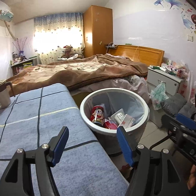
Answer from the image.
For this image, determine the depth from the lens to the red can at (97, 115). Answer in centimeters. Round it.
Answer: 34 cm
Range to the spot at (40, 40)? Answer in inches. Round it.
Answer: 75 in
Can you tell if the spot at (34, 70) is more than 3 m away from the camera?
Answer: no
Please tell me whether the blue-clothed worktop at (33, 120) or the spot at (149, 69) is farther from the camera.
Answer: the spot at (149, 69)
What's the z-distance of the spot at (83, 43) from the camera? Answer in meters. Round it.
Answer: 2.39 m
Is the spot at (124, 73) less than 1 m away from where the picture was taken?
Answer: yes
